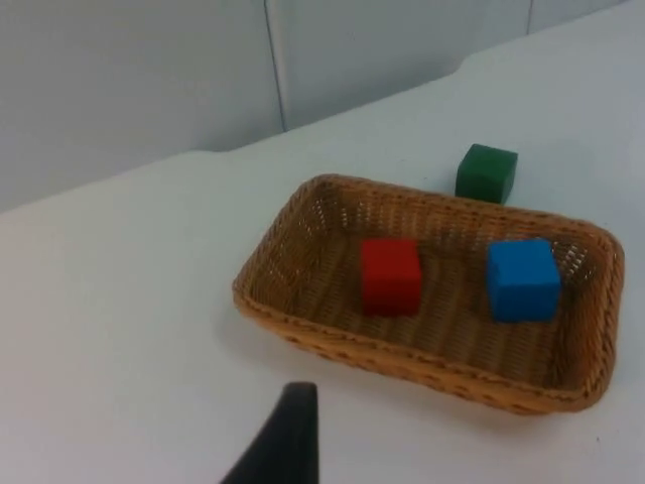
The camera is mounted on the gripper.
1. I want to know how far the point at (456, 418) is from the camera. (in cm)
About 48.4 cm from the camera.
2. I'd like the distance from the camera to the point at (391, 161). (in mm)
I'd say 727 mm.
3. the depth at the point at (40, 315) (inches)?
Around 23.3 in.
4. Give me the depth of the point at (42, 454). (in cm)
Its depth is about 48.7 cm.
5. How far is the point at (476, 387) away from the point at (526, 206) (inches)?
Roughly 11.2 in in a straight line.
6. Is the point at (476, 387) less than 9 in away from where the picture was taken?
no
